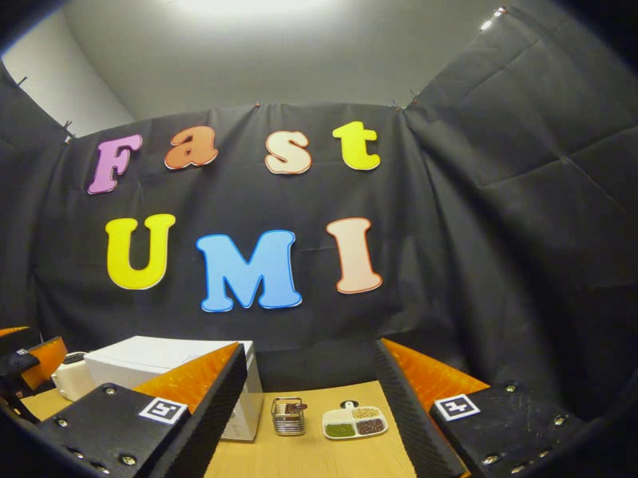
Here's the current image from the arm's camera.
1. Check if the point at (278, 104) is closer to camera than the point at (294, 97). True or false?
True
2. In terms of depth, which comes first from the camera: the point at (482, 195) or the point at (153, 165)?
point at (482, 195)
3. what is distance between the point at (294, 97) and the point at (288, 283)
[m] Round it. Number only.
2.10
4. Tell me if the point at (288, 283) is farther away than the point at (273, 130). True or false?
False
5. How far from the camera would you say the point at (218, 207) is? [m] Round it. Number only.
0.88
